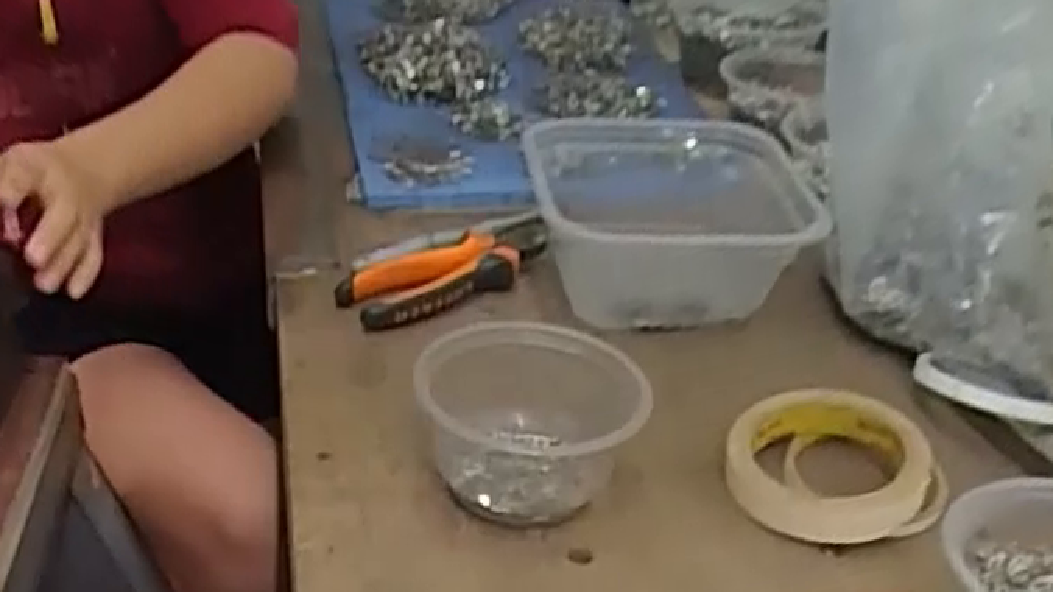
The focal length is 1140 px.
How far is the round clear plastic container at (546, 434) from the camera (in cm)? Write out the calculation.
Opposite edges: (414, 401), (652, 401)
Real size parallel to the image plane ≈ 12.2 cm
Size in pixels = 652 − 414 = 238 px
Distance = focal length × real size ÷ size in pixels = 1140 × 12.2 ÷ 238 = 58.4 cm
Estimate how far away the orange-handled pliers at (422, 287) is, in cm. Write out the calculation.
Opposite edges: (336, 305), (546, 238)
Real size parallel to the image plane ≈ 14.3 cm
Size in pixels = √((546 − 336)² + (305 − 238)²) = 220 px
Distance = focal length × real size ÷ size in pixels = 1140 × 14.3 ÷ 220 = 74.1 cm
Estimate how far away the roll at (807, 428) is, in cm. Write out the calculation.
Opposite edges: (723, 468), (940, 468)
Real size parallel to the image plane ≈ 11.3 cm
Size in pixels = 940 − 723 = 217 px
Distance = focal length × real size ÷ size in pixels = 1140 × 11.3 ÷ 217 = 59.4 cm
